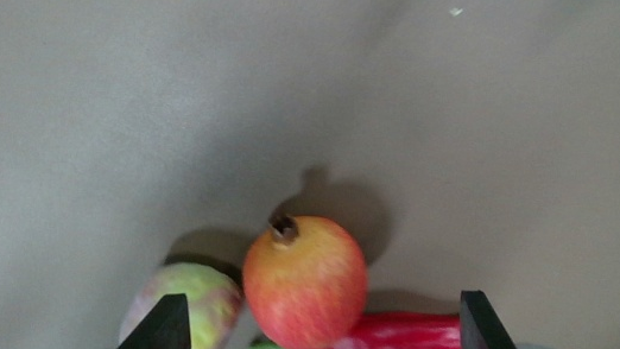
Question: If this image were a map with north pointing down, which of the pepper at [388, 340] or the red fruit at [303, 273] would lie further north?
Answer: the pepper

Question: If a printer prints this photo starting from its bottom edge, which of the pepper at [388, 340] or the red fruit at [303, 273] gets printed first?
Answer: the pepper

